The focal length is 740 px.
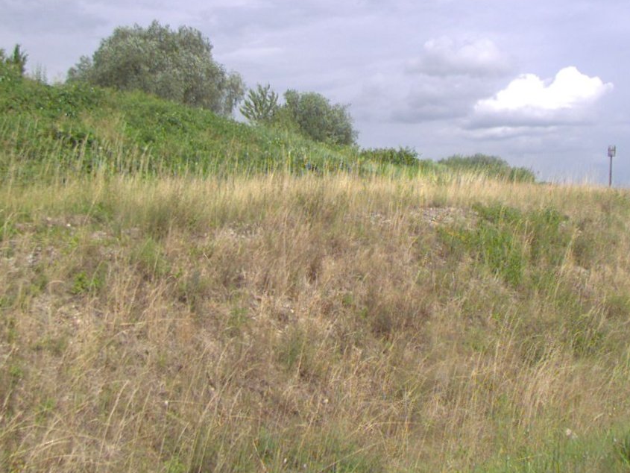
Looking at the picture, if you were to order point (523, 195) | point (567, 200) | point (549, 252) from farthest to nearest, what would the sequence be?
point (567, 200) → point (523, 195) → point (549, 252)

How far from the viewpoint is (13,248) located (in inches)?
266

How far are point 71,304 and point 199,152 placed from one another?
1107 centimetres

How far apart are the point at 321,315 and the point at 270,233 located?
55.1 inches

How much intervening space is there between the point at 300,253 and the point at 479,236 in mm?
3540

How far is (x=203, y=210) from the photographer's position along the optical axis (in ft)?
29.3

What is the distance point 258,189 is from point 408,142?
116ft

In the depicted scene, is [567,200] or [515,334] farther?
[567,200]

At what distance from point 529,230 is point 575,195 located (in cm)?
639

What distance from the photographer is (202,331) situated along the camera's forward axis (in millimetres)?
6754

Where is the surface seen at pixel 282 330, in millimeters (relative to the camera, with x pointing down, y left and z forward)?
(906, 322, 7380)

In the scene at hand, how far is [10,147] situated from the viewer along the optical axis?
1384 centimetres

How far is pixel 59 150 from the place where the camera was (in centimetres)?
1459

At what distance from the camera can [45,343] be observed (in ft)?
19.1

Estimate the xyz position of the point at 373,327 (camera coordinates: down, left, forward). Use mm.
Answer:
(964, -640, 8149)

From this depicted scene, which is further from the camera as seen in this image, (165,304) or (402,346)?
(402,346)

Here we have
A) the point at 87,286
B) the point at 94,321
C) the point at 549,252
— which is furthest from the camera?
the point at 549,252

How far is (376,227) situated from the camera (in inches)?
415

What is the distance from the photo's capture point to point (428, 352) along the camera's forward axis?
7.85 meters

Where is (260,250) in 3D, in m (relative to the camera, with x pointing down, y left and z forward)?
(0.15, 0.62, 8.37)

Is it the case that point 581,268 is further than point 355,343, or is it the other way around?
point 581,268

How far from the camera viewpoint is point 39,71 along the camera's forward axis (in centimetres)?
2527

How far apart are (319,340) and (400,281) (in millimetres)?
2049
